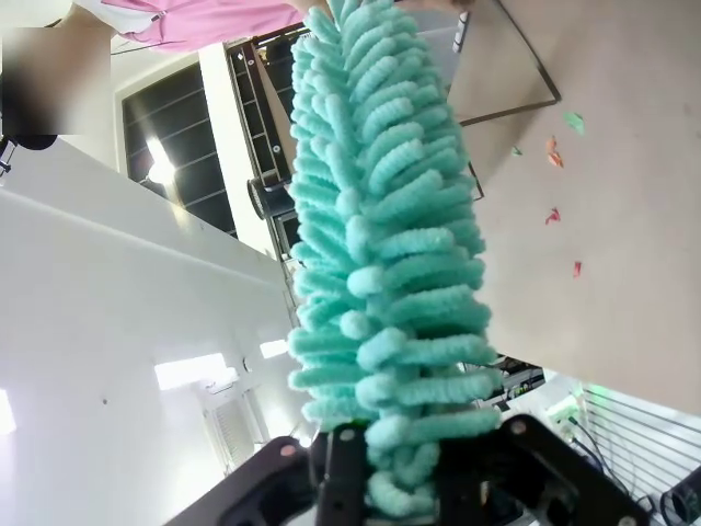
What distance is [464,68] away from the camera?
0.619 meters

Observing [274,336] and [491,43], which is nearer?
[491,43]

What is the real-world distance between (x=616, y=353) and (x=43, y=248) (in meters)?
2.404

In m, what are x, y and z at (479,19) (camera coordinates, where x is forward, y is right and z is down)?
(0.485, 0.193, -0.379)

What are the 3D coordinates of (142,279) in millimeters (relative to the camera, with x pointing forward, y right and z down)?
(2610, -1536, 70)

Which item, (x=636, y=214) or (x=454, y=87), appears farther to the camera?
(x=454, y=87)

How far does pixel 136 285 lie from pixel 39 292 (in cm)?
93.7

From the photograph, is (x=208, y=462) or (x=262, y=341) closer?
(x=208, y=462)

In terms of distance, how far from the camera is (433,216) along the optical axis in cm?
11.1

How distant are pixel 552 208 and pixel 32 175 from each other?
2.456 metres

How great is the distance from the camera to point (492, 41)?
1.576ft

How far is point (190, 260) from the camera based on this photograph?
3.494 metres

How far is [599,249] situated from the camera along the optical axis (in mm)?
420

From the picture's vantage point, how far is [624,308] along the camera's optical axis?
392mm

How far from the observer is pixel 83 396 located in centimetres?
165.2

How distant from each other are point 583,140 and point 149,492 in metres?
2.488

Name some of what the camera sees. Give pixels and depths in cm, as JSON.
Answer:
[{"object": "duster", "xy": [383, 251], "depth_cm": 10.7}]

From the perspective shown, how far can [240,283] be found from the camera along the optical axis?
4.606m
